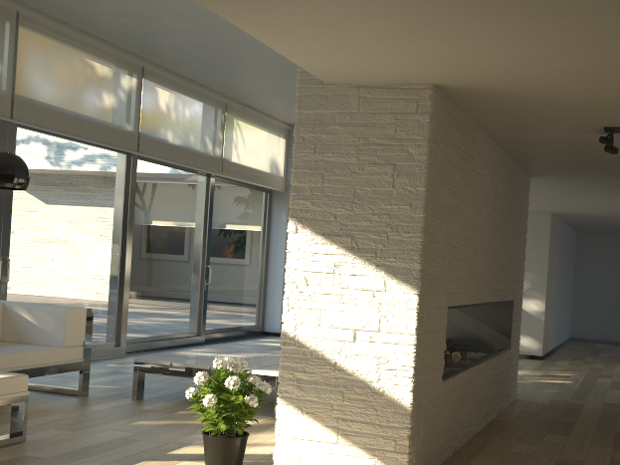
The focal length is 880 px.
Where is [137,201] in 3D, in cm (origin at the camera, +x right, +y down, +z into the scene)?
(-182, -32, 957)

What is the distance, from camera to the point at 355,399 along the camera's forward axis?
13.9ft

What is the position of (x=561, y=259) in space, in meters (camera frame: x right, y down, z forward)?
(3.84, 0.41, 13.21)

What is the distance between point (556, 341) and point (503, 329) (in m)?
6.49

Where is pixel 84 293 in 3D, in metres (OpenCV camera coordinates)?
(-2.15, 0.58, 8.59)

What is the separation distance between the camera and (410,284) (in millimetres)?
4161

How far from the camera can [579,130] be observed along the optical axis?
5147 mm

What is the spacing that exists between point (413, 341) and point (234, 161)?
742 centimetres

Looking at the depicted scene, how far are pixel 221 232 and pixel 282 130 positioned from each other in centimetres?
193

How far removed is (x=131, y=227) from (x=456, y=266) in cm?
508

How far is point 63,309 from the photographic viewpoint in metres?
6.32

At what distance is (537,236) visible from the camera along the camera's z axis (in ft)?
37.7

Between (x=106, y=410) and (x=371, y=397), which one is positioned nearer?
(x=371, y=397)

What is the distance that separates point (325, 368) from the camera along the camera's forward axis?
4292 mm

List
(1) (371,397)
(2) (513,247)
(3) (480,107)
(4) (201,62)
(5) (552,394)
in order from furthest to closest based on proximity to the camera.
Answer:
(4) (201,62) > (5) (552,394) > (2) (513,247) > (3) (480,107) > (1) (371,397)

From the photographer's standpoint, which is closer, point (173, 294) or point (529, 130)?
point (529, 130)

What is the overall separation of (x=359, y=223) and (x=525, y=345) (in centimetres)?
779

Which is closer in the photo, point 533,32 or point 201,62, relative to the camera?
point 533,32

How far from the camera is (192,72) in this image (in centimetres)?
972

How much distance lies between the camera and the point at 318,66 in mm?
4009

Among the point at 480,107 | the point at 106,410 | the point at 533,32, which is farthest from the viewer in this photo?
the point at 106,410

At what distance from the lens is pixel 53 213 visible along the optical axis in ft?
26.7

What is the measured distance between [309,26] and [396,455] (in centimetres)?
203
